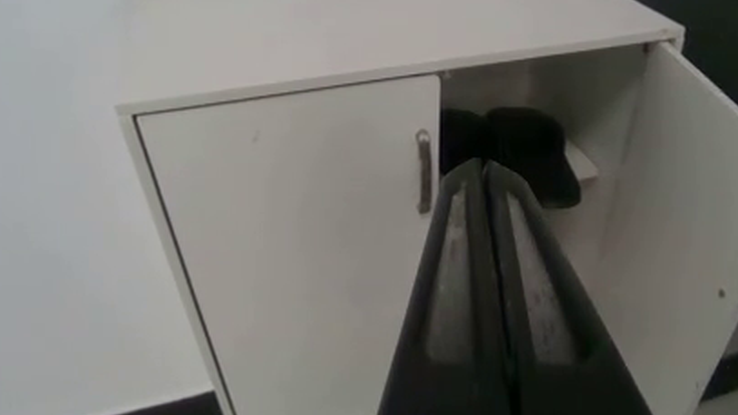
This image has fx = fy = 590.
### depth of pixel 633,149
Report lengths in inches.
24.9 in.

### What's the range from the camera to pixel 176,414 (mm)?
1030 mm.

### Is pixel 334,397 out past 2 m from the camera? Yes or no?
No.

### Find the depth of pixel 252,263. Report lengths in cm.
53.5 cm.

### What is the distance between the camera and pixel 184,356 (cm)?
97.0 cm.

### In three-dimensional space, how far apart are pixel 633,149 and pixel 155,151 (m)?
0.481 m.

